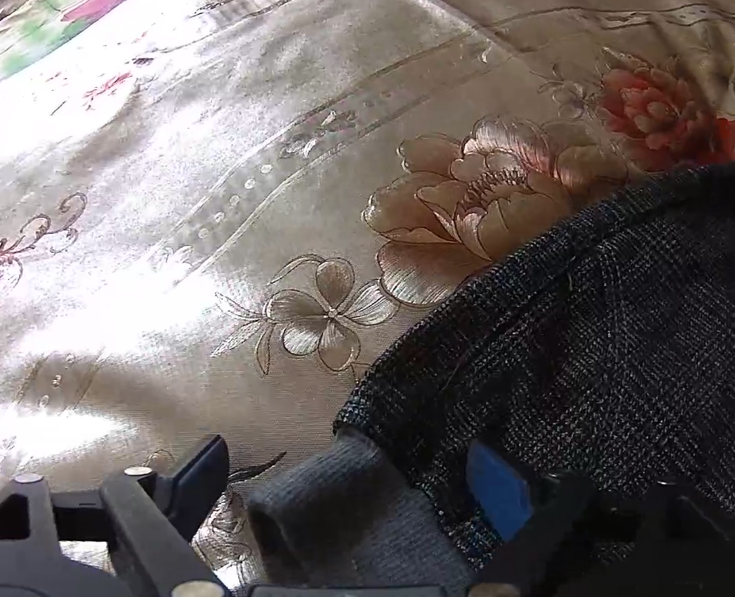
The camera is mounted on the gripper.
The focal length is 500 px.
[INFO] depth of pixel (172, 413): 13.8 centimetres
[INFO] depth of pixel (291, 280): 15.4 centimetres
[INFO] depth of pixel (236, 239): 16.5 centimetres
